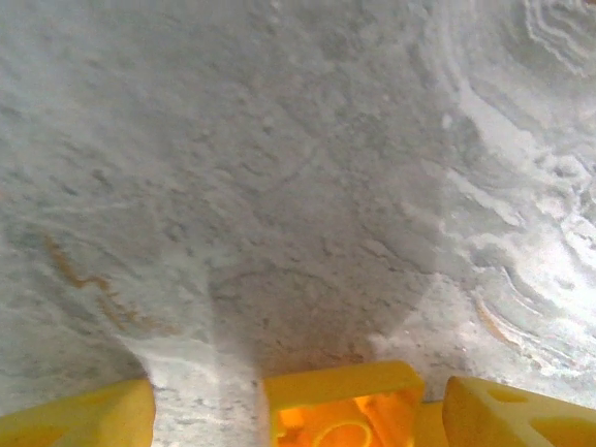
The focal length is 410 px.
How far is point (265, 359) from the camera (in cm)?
9.8
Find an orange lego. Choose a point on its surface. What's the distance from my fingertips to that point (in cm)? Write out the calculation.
Where the fingertips would meet: at (296, 400), depth ≈ 9.3 cm
Orange lego: at (335, 441), depth ≈ 9.1 cm
Ahead = object depth - fingertip depth = 9.1 - 9.3 = -0.2 cm
Right of the fingertips ≈ 0.9 cm
Down from the fingertips ≈ 0.9 cm
Straight-line distance = √(ahead² + right² + down²) = √((-0.2)² + 0.9² + 0.9²) = 1.3 cm
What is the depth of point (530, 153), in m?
0.092
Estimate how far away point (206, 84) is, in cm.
7.1
